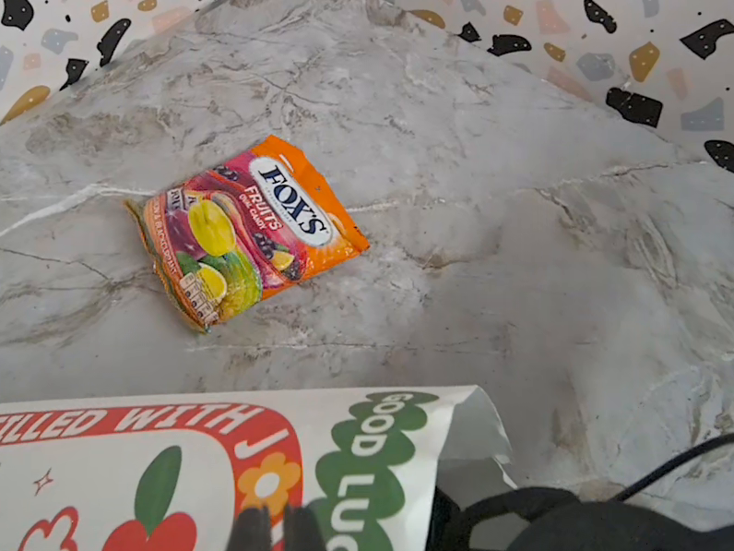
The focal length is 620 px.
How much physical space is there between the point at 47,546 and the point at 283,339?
0.26 m

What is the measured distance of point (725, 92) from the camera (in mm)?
650

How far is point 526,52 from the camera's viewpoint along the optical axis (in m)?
0.74

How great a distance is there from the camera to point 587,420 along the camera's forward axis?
46.3 centimetres

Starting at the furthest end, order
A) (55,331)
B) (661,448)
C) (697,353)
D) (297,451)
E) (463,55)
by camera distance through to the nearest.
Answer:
(463,55)
(697,353)
(661,448)
(55,331)
(297,451)

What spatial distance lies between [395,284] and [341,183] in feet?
0.35

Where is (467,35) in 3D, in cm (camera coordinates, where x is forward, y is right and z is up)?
(76.6, 12.1, 28.0)

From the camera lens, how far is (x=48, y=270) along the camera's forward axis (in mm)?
459

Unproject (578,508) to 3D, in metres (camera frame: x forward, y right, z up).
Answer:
(0.154, 0.046, -0.048)

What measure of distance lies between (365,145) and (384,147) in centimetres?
1.8

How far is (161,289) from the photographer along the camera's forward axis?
467 mm

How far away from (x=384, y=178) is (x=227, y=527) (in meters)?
0.41

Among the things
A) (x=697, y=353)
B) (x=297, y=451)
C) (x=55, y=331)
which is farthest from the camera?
(x=697, y=353)

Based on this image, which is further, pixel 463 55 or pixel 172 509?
pixel 463 55

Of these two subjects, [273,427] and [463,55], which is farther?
[463,55]

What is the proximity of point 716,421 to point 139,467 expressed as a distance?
1.364ft

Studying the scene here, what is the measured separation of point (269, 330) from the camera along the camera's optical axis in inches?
18.19

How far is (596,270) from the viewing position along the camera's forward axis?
53.6 centimetres

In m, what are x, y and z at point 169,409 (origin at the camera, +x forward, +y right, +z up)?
(0.225, -0.073, -0.045)

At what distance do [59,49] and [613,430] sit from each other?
1.891 ft

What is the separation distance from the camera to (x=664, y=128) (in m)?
0.70

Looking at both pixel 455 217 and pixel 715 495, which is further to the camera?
pixel 455 217

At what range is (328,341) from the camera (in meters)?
0.46
